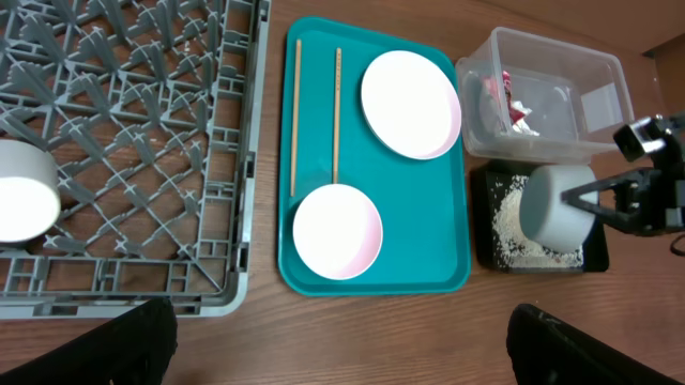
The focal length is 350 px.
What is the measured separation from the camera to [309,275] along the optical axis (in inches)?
18.11

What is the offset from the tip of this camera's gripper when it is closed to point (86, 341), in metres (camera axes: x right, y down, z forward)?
(-0.049, -0.005, -0.028)

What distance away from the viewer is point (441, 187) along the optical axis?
0.568 m

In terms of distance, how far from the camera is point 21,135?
0.354 m

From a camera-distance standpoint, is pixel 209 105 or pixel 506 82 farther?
pixel 506 82

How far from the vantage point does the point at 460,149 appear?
589 millimetres

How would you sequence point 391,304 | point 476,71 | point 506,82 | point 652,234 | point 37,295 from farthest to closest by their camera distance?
point 506,82, point 476,71, point 391,304, point 652,234, point 37,295

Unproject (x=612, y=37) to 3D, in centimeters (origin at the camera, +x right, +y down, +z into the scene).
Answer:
(64.2, -37.2, 81.9)

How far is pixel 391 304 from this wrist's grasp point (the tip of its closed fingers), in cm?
42.6

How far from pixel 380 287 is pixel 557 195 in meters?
0.253

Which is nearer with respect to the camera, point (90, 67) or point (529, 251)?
point (90, 67)

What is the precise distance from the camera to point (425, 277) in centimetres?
52.4

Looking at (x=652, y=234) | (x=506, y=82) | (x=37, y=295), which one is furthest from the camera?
(x=506, y=82)

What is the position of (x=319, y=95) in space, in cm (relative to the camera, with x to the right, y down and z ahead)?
(-3.6, -14.7, 52.0)

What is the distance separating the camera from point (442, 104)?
23.54 inches

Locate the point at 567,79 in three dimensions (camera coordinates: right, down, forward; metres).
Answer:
(0.466, -0.237, 0.715)

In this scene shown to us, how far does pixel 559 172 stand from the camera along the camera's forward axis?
43.1 centimetres

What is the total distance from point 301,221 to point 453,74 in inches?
15.61

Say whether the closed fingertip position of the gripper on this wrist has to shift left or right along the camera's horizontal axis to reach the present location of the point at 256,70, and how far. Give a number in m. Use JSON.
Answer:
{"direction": "left", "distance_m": 0.095}

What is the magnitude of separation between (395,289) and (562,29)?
72.7 centimetres

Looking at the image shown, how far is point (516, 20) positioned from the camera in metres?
0.734

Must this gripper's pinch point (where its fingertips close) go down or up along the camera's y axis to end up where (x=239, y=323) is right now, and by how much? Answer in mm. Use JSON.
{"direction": "down", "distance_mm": 124}

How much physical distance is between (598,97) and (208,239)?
0.754 metres

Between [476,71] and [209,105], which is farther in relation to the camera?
[476,71]

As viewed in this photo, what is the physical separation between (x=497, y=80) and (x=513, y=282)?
0.333 meters

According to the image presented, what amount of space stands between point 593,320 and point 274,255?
1.974ft

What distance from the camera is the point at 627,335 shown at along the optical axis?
661 mm
